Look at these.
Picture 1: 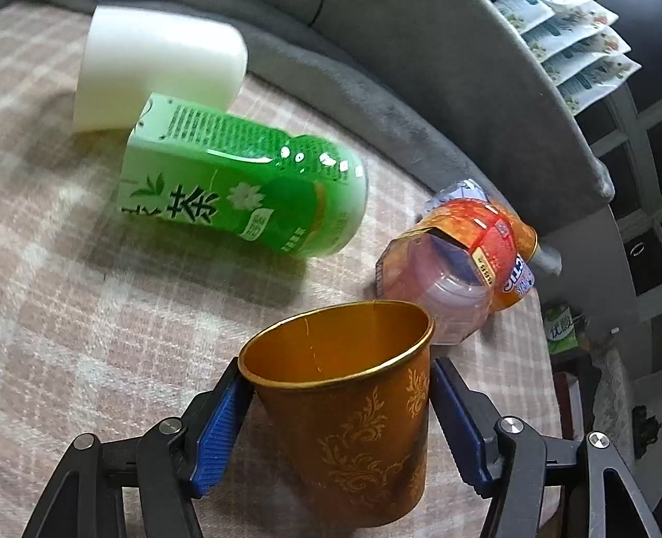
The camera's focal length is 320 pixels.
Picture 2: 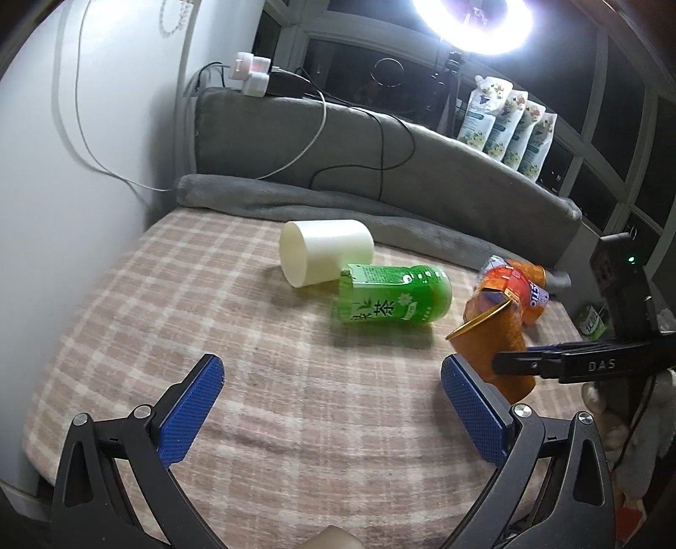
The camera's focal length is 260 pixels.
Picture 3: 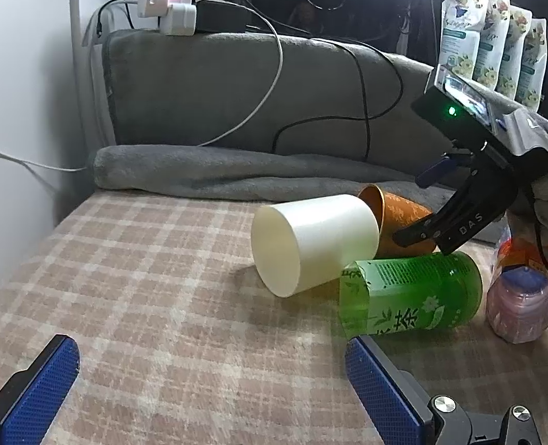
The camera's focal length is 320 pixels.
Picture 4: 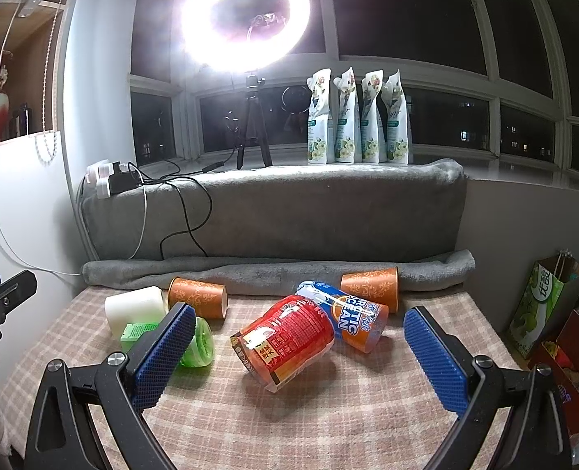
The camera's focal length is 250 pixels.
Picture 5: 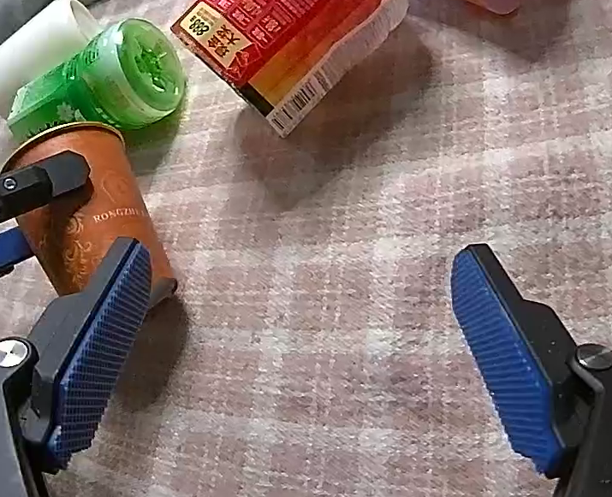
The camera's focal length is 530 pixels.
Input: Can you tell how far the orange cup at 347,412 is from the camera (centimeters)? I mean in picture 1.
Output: About 8.1 cm from the camera.
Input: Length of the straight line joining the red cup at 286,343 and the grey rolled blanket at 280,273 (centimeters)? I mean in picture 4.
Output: Straight line: 17.6 cm.
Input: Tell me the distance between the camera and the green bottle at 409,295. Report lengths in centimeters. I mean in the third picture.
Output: The green bottle at 409,295 sits about 20.0 cm away.
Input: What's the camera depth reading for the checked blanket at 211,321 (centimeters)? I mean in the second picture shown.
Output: Estimated at 22.3 cm.
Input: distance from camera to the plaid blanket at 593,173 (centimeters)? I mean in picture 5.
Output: 17.9 cm or so.
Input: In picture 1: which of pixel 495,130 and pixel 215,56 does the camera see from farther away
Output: Pixel 495,130 is more distant.
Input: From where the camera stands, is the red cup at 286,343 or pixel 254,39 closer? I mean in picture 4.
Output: Closer: the red cup at 286,343
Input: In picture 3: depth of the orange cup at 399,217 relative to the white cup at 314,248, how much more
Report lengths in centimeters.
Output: The orange cup at 399,217 is farther by 5.8 cm.
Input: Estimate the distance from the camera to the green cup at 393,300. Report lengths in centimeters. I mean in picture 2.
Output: The depth is 24.2 cm.
